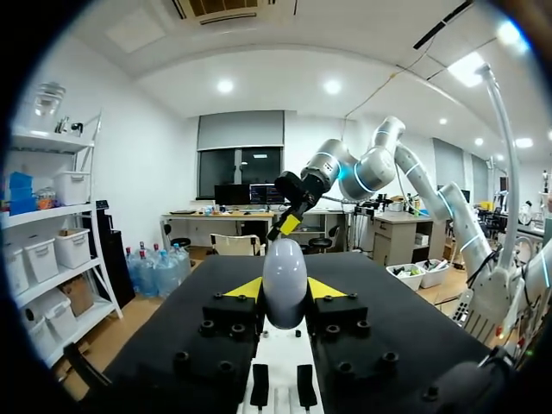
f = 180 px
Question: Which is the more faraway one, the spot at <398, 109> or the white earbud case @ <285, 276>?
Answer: the spot at <398, 109>

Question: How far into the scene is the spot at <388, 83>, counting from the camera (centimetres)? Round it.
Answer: 165 cm

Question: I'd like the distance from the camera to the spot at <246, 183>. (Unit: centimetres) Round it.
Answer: 312 cm

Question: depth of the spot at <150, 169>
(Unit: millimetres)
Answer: 1964 mm

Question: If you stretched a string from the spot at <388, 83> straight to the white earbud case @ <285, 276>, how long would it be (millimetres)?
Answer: 2681 mm

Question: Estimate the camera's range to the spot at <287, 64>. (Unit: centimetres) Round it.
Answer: 157 cm

